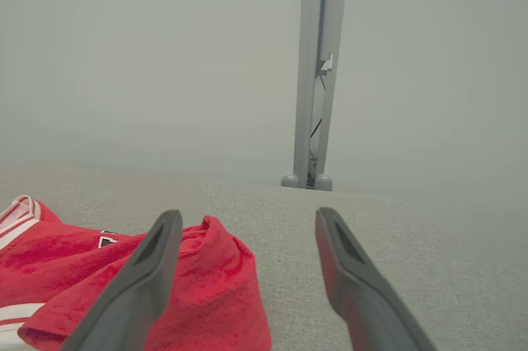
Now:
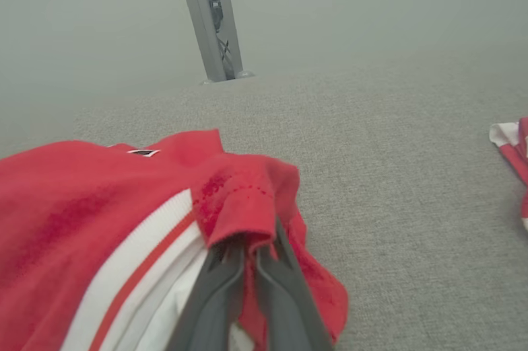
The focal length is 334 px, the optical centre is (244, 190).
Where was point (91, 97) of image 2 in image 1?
[193, 165]
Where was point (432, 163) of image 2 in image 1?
[494, 308]
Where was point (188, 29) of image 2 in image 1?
[289, 134]
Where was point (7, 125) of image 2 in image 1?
[158, 186]
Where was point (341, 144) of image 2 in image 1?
[426, 275]
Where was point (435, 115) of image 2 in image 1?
[498, 270]
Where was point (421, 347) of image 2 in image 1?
out of view
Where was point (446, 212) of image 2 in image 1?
[502, 347]
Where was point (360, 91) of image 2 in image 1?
[439, 233]
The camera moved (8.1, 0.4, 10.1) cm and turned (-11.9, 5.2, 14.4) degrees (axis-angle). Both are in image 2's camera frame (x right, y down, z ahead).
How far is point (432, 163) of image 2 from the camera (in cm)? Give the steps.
Same point in image 1: (494, 308)
Lens distortion: too large to triangulate
Depth: about 20.1 cm
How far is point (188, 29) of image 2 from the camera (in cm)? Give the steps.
Same point in image 1: (289, 134)
Lens distortion: small
With the camera's turn undone = (289, 134) rotated by (11.9, -5.2, -14.4) degrees = (235, 54)
Disparity in x = 235 - 188 = 47 px
Pixels from centre = 235 - 244 = -9 px
Depth = (focal length * move right - pixels from centre * move ahead) / disparity = (334 * 8.1 - (-9) * 10.1) / 47 = (2705.4 - (-90.9)) / 47 = 2796.3 / 47 = 59.5 cm
